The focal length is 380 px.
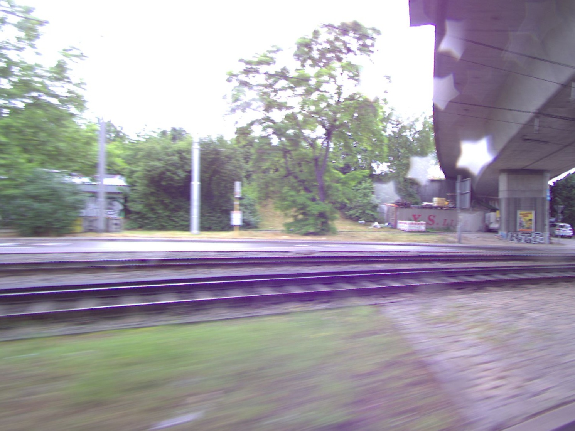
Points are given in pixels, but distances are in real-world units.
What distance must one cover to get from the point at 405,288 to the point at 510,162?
1200 inches

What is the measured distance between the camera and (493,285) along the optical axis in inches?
324

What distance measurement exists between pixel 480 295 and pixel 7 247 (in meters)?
14.9

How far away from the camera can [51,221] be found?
797 inches

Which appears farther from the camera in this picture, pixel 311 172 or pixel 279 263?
pixel 311 172

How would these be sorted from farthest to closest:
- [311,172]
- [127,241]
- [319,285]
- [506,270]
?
[311,172] → [127,241] → [506,270] → [319,285]

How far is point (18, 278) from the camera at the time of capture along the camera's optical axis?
820 cm

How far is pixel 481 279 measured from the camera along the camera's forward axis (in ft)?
29.0

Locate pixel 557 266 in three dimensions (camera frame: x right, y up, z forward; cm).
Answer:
(895, -163, 1192)

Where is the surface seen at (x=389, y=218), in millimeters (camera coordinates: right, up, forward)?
(12289, -321, 44699)

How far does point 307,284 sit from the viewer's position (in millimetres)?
8436

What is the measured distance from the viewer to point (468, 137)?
110 ft

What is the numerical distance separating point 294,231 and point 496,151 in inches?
639

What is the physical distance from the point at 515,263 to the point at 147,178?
31.1 m

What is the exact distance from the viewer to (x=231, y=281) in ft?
26.9

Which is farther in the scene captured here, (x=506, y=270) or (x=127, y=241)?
(x=127, y=241)

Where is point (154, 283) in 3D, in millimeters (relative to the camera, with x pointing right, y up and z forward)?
(-2580, -1277, 7620)

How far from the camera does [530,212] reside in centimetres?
3307

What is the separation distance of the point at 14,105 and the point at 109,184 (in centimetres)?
1509

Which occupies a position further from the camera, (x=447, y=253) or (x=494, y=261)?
(x=447, y=253)

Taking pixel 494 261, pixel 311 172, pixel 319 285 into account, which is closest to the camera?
pixel 319 285

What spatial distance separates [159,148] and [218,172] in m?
6.05

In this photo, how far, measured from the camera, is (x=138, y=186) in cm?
3392
